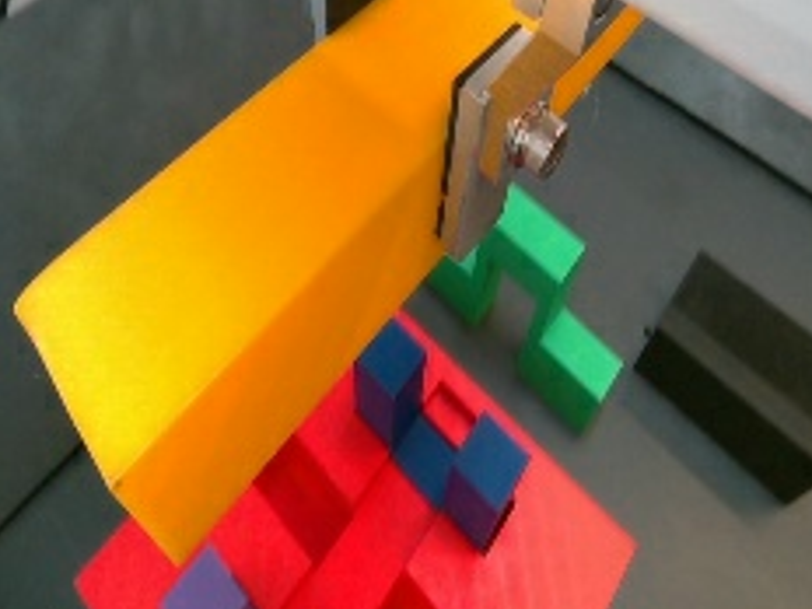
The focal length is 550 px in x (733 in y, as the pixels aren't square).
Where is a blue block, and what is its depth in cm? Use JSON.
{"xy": [390, 376], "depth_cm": 30.6}
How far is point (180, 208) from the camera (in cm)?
12.0
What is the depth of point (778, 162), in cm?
51.0
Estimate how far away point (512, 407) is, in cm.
41.3
